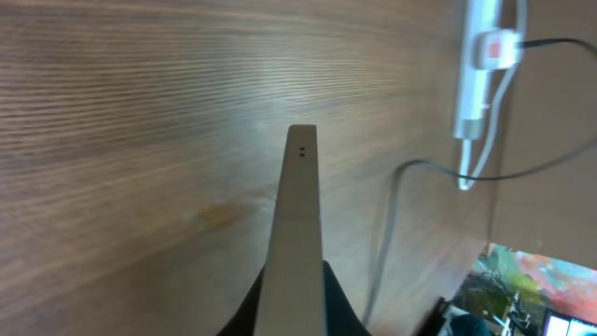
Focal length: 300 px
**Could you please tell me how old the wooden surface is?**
I can't tell the age of the wooden surface from this photo.

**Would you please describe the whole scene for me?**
A brown wooden surface with visible grain fills much of the view, and part of the gripper reaches up from the bottom centre. Towards the right there is a long white object with cords, along with a dark cable. Some blurry, colourful items are in the bottom right corner.

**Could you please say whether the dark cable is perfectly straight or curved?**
It is curved.

**How far away from the viewer does the spot at pixel (364, 92) sit (cm)?**
25.8

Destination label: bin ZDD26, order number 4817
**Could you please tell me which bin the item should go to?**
Bin ZDD26

